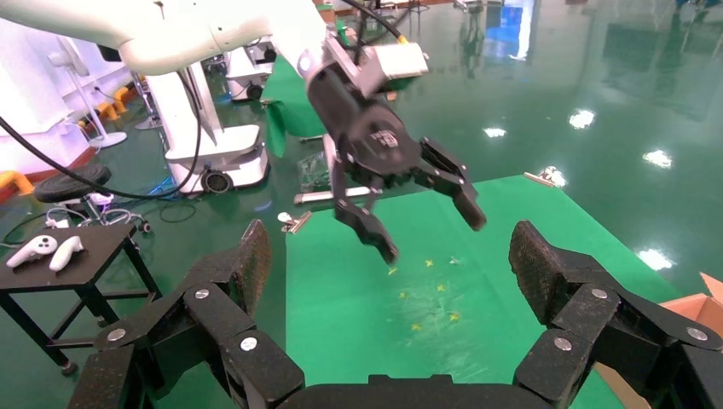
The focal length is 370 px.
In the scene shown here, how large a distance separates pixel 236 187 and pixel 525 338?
0.726 metres

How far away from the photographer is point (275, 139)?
0.880 meters

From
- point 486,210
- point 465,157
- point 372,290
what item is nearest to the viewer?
point 372,290

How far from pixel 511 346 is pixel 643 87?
1300mm

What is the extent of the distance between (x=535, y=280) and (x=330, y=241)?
23.31 inches

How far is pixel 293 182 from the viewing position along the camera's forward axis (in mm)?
925

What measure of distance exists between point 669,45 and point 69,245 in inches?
92.06

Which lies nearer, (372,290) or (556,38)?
(372,290)

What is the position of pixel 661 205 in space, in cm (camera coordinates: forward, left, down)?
(75.7, -61.1, -0.6)

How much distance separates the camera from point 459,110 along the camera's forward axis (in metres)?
1.252

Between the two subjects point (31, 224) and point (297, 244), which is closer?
point (297, 244)

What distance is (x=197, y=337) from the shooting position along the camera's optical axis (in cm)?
9.7

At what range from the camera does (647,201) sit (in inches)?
30.29

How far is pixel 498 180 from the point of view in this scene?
2.818 ft

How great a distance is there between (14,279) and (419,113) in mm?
1067

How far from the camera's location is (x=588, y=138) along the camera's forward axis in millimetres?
1027

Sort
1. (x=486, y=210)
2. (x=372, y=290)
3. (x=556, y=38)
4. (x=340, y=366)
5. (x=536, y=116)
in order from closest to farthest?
(x=340, y=366)
(x=372, y=290)
(x=486, y=210)
(x=536, y=116)
(x=556, y=38)

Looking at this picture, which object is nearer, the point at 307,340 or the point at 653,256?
the point at 307,340

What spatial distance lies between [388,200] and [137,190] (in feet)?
2.654

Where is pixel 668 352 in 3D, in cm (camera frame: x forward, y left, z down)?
(8.7, -7.2, 3.4)

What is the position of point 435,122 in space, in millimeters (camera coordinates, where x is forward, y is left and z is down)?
(1173, -225, -273)

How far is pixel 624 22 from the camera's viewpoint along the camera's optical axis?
2.160m

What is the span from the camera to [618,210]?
74.6 centimetres
